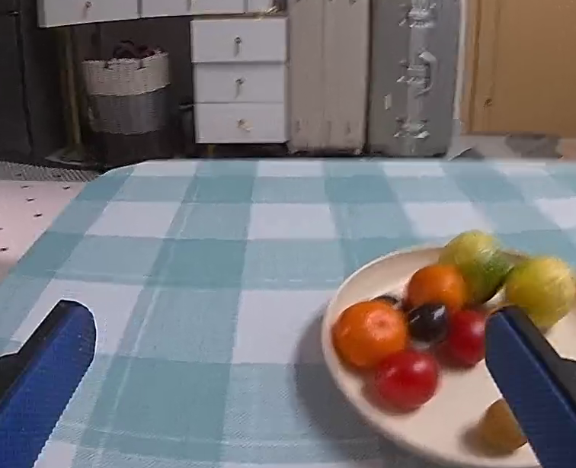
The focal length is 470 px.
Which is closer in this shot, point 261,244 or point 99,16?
point 261,244

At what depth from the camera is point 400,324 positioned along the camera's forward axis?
0.242 meters

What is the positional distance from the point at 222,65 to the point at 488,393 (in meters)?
1.513

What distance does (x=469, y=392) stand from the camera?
0.743 ft

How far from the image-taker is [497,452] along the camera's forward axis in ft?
0.624

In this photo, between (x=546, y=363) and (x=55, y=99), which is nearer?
(x=546, y=363)

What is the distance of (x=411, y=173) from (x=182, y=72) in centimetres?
141.7

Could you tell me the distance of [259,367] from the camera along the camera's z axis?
0.253 metres

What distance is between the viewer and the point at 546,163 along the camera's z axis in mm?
543

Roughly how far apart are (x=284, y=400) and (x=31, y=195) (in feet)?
5.038

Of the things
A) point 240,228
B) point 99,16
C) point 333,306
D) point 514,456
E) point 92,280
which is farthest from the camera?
point 99,16

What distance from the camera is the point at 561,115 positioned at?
196.7 cm

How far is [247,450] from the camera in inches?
7.98

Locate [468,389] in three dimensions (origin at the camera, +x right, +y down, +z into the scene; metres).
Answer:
(0.095, 0.085, 0.228)

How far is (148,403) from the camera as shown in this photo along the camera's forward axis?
225 mm

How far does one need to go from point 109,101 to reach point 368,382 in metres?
1.582

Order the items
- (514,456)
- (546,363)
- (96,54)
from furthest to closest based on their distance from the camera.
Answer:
(96,54) > (514,456) > (546,363)

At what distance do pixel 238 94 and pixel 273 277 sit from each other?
54.03 inches

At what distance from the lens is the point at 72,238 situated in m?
0.374

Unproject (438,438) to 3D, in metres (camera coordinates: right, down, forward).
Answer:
(0.070, 0.099, 0.200)

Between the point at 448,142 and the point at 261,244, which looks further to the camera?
the point at 448,142

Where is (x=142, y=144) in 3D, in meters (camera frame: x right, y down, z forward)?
(-0.537, -0.321, 1.652)

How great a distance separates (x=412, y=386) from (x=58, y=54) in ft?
6.245
